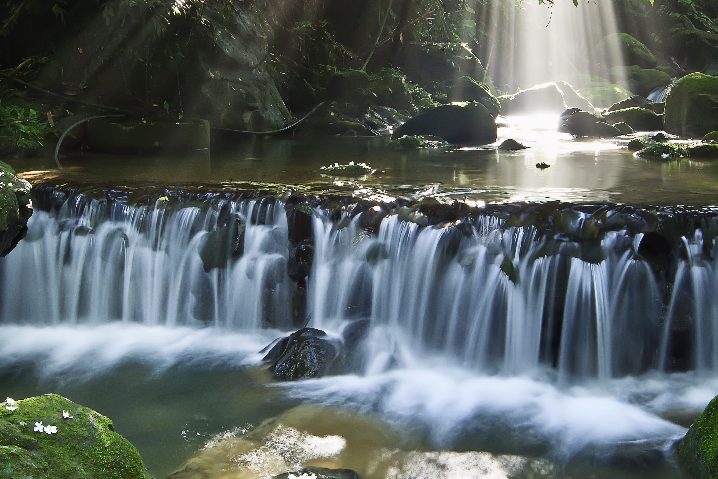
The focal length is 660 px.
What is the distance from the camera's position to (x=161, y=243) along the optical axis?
7.37 meters

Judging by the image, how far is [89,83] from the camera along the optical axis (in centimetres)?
1310

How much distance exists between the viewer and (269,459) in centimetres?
448

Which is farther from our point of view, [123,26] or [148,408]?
[123,26]

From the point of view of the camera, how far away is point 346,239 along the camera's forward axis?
22.8 feet

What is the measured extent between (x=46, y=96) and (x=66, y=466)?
36.2ft

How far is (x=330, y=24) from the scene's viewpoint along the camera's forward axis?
2026 centimetres

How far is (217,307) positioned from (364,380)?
206cm

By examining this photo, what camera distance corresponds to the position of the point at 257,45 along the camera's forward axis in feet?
52.6

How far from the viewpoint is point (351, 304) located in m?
6.73

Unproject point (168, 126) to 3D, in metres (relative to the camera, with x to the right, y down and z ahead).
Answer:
(-3.59, -2.13, 12.57)

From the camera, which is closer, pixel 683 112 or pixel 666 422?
pixel 666 422

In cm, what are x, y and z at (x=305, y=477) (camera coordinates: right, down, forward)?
(-31, 141, 393)

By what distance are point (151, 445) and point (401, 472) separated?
1812 millimetres

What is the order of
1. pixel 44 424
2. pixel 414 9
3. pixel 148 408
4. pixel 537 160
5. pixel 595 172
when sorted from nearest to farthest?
pixel 44 424
pixel 148 408
pixel 595 172
pixel 537 160
pixel 414 9

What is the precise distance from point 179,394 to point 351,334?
5.47 ft

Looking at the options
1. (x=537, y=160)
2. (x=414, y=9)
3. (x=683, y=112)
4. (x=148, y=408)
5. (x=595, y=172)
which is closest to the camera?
(x=148, y=408)

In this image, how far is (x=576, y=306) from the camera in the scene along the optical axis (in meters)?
5.85

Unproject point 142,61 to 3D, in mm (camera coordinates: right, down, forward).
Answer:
(-4266, -3513, 13205)

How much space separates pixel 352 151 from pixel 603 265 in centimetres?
808

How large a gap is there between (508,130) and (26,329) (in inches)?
614

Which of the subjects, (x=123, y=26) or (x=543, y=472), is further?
(x=123, y=26)

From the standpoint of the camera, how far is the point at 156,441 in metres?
4.84
